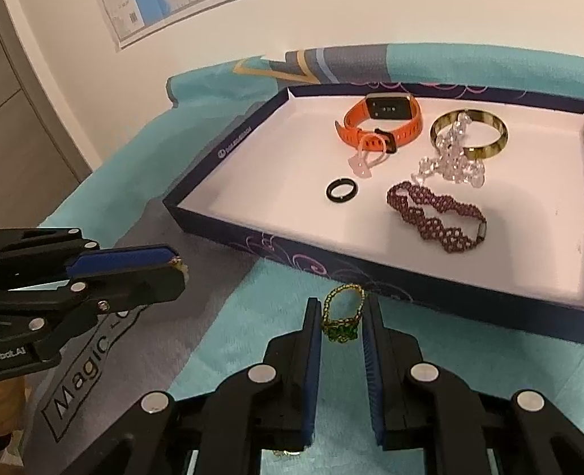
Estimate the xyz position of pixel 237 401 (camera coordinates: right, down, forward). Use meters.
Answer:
(-0.013, 0.037, 0.073)

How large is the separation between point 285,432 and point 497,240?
0.524 ft

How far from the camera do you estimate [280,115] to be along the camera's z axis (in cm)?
34.6

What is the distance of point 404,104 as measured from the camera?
0.873 ft

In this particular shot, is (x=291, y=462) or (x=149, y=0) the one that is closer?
(x=291, y=462)

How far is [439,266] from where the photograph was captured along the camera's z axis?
0.17 m

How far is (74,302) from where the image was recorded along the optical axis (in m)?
0.12

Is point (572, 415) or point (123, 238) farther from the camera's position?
point (123, 238)

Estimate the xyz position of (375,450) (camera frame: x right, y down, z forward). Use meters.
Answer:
(0.033, 0.092, 0.126)

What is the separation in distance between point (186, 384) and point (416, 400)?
15.1 cm

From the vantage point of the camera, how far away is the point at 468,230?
0.18 m

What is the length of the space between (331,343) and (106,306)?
0.358 ft

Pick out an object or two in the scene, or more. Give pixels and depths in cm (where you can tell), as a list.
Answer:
- gold bangle (484, 129)
- black ring (339, 191)
- orange watch (381, 118): 28.9 cm
- maroon beaded bracelet (437, 215)

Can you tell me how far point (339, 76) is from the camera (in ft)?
1.22

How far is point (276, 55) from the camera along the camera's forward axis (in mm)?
415

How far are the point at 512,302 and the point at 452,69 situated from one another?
259mm

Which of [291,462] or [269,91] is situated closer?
[291,462]

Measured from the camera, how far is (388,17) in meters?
0.30
